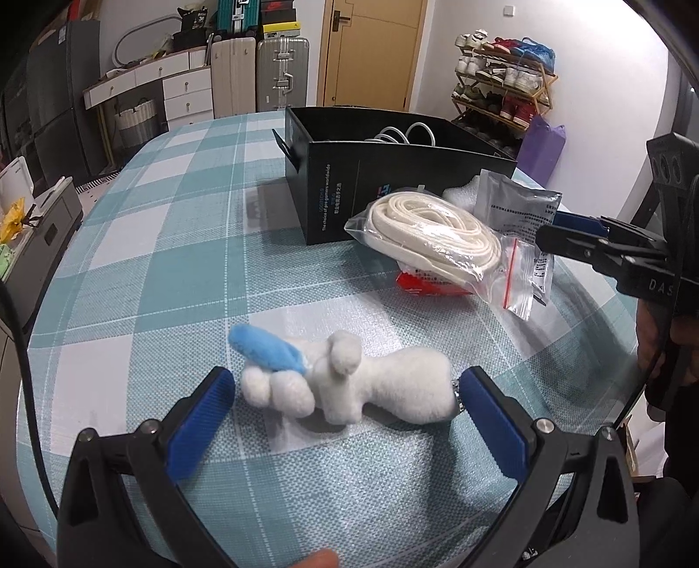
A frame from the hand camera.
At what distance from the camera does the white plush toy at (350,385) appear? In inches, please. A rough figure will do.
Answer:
approximately 4 in
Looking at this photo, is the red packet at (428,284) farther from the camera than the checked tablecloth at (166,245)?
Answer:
no
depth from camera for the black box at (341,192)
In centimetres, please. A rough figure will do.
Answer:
approximately 16 cm
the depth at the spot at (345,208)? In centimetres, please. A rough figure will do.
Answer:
approximately 17 cm
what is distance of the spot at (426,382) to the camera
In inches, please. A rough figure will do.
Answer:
approximately 4 in
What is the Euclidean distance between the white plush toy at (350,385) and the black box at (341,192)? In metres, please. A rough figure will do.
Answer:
approximately 0.11 m
